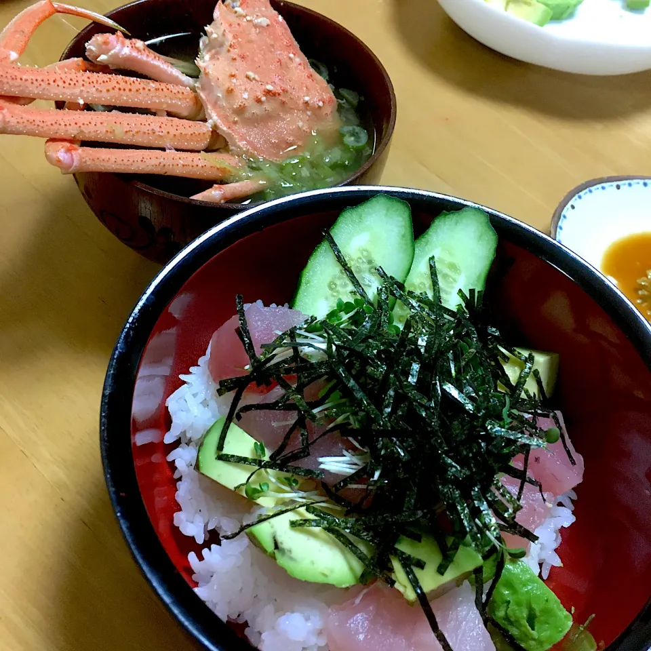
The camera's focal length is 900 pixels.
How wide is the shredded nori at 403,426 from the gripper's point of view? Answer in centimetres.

9.5 cm

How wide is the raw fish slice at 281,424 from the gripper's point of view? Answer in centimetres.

2.5 cm

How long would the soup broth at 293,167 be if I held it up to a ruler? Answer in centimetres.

10.1 cm

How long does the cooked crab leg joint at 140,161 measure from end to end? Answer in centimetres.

6.7 cm

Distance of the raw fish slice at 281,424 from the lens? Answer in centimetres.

26.7 cm

